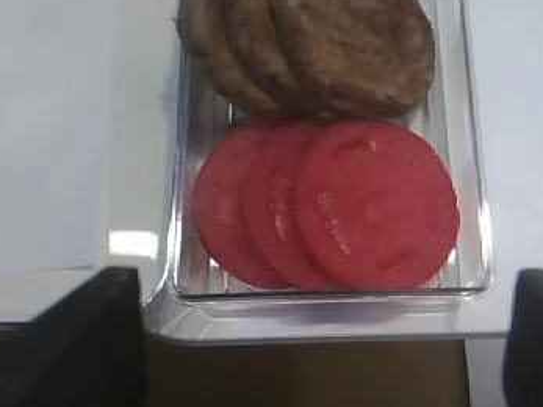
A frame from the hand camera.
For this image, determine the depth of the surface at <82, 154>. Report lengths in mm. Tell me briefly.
Roughly 389 millimetres from the viewpoint.
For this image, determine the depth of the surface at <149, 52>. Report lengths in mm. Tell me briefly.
Roughly 404 millimetres from the viewpoint.
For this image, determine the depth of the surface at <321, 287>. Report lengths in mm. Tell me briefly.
Roughly 331 millimetres from the viewpoint.
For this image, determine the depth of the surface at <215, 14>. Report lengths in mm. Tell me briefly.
Roughly 343 millimetres from the viewpoint.
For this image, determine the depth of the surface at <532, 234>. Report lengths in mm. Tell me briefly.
Roughly 358 millimetres from the viewpoint.
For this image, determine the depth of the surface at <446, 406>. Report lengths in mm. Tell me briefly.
Roughly 1100 millimetres from the viewpoint.
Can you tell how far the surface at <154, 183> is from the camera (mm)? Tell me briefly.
I'd say 380 millimetres.
